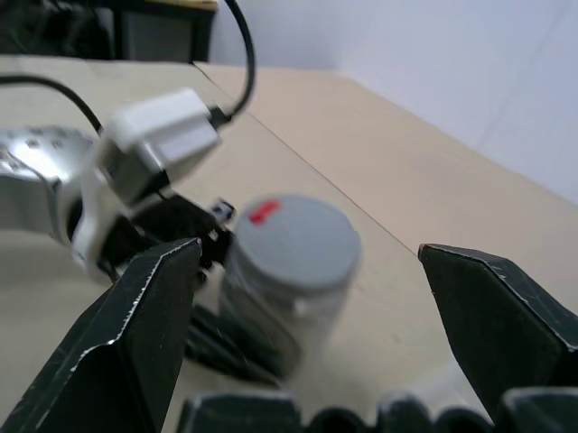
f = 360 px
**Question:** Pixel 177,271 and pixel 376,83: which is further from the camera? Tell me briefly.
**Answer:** Pixel 376,83 is the farther one.

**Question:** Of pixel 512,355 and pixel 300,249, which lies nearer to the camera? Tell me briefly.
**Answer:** Looks like pixel 512,355.

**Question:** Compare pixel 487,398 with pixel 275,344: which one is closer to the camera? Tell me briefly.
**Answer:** Should be pixel 487,398.

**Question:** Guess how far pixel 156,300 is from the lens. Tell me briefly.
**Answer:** Depth: 6.9cm.

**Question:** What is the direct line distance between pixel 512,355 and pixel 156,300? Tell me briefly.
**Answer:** Straight line: 6.9cm.

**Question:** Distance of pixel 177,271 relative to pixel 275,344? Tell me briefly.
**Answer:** They're about 9.0cm apart.

